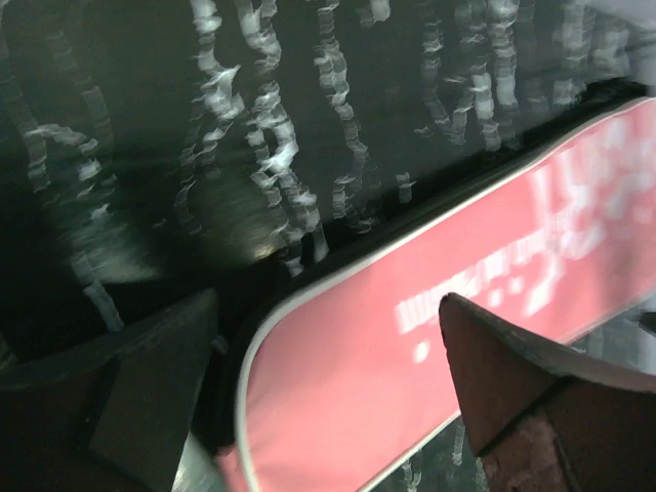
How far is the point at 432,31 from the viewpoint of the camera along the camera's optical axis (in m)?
0.227

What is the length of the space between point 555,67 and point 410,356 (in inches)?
11.42

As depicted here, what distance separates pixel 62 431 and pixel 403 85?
20.9cm

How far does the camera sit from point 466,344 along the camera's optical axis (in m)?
0.117

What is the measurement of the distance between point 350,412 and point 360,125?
13.3 cm

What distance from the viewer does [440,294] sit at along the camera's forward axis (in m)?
0.201

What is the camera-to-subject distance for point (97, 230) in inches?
5.03

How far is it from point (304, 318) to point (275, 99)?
0.298ft

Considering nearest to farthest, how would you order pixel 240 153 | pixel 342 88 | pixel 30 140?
pixel 30 140 < pixel 240 153 < pixel 342 88

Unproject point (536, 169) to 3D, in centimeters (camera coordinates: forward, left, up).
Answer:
(27.4, -14.3, 5.5)

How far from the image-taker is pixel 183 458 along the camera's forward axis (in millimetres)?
149

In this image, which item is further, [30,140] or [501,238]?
[501,238]

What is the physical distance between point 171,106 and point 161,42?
0.070 feet

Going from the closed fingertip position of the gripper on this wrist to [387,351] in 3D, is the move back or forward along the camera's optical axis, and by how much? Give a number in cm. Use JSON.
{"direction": "forward", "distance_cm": 2.9}

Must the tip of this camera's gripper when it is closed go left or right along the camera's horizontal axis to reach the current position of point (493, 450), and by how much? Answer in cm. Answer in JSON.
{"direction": "right", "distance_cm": 4.2}

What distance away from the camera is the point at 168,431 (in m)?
0.108

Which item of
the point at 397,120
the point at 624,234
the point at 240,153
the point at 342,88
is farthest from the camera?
the point at 624,234

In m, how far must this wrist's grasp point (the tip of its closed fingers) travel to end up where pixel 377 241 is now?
0.043

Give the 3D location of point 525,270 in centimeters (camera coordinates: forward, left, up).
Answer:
(26.3, -12.9, -1.3)

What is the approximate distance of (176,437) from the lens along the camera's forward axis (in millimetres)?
113

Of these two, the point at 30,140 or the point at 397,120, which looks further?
the point at 397,120

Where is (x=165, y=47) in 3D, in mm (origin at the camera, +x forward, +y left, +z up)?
(137, 57, 70)

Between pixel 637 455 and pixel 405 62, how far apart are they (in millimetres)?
206

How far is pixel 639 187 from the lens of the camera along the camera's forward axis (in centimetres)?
43.9

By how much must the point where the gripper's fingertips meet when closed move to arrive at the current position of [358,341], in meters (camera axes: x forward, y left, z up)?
(0.018, -0.014, -0.019)

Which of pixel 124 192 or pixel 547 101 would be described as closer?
pixel 124 192

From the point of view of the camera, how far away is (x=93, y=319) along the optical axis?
0.420ft
